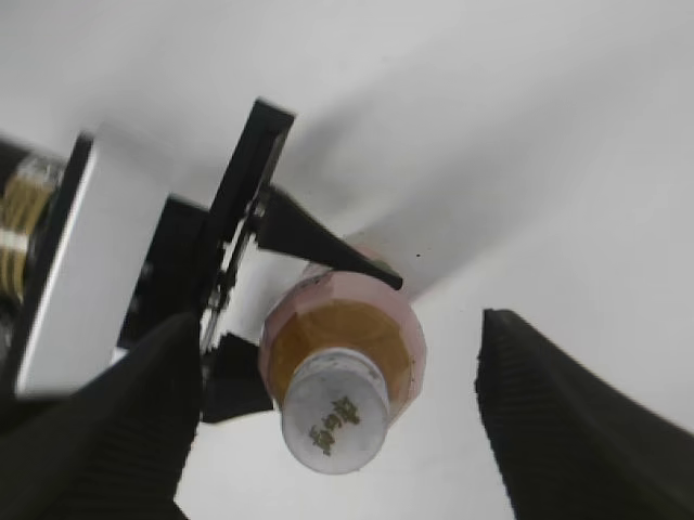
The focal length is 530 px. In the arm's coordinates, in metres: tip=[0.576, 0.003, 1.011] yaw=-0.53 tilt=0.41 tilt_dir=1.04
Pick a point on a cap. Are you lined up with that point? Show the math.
Cap: pixel (334, 423)
Going straight down, the gripper lands at: (341, 317)
Error right in the image ~ -0.002 m
Error up in the image ~ -0.020 m
Image right, in the arm's axes = (cos(yaw), sin(yaw)) = (cos(-0.53), sin(-0.53)) = (0.863, -0.506)
Image up, in the arm's axes = (-sin(yaw), cos(yaw)) = (0.506, 0.863)
Move = error right * image right + error up * image up = -0.002 * (0.863, -0.506) + (-0.020) * (0.506, 0.863) = (-0.012, -0.016) m
New position = tip + move = (0.576, 0.003) + (-0.012, -0.016) = (0.564, -0.013) m
Length of the move = sqrt((-0.012)**2 + (-0.016)**2) = 0.02000 m
Lined up (within 0.02 m)? 0.02000 >= 0.02, so no
